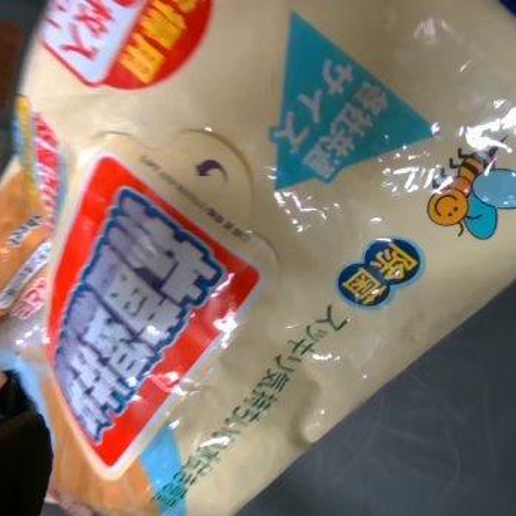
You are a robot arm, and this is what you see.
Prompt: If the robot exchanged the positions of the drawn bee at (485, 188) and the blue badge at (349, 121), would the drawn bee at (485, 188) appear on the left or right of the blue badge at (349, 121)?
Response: left

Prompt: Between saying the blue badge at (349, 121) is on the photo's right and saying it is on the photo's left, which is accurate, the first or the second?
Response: the first

